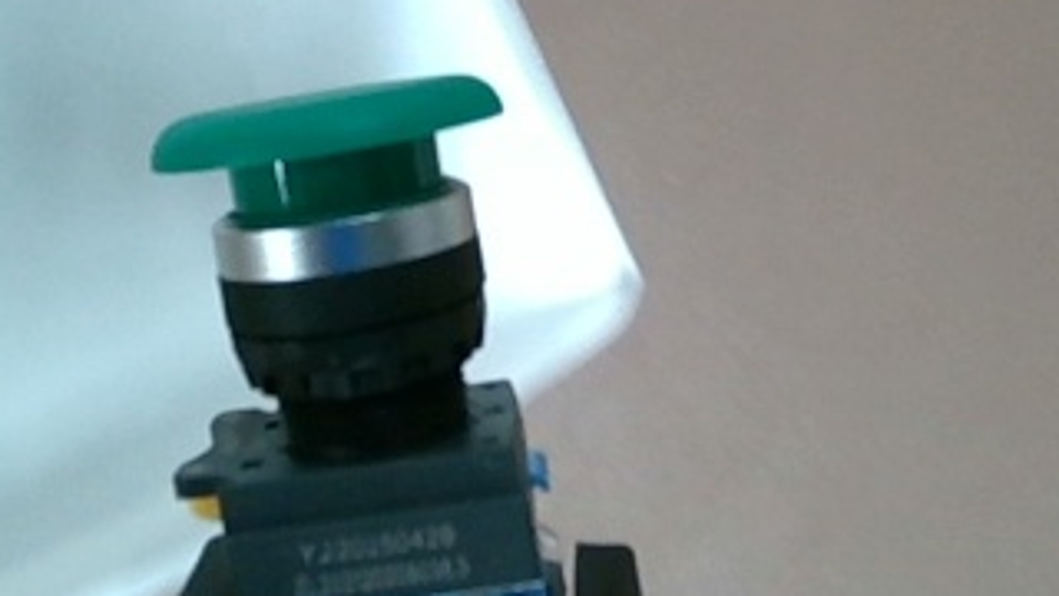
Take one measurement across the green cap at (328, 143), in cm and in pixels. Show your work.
Physical size ~ 1.3 cm
Edge pixels: (321, 95), (338, 213)
Size in the image = sqrt((338 - 321)**2 + (213 - 95)**2) = 119 px
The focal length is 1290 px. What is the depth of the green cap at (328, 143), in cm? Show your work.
Depth = focal length * physical size / size in the image = 1290 * 1.3 / 119 = 14.1 cm
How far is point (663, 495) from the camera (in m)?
0.350
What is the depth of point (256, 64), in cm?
28.3
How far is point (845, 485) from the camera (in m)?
0.353
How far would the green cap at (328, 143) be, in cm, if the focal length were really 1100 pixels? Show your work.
Depth = focal length * physical size / size in the image = 1100 * 1.3 / 119 = 12.0 cm
